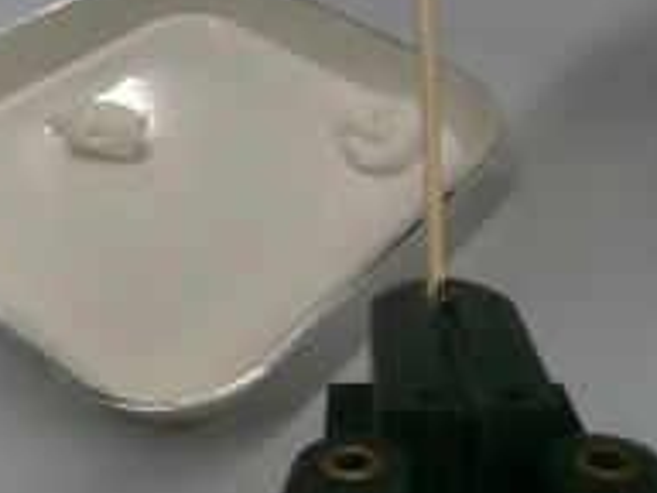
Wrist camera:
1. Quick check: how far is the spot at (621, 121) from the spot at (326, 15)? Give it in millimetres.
I'd say 106 mm.
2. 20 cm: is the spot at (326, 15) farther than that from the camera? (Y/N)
Y.
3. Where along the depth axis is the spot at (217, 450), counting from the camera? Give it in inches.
Around 6.4 in.
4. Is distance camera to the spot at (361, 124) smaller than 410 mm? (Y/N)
Y.
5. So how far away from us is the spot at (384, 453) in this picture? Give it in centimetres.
Looks like 7.2 cm.
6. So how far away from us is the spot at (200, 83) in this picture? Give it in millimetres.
Its depth is about 254 mm.
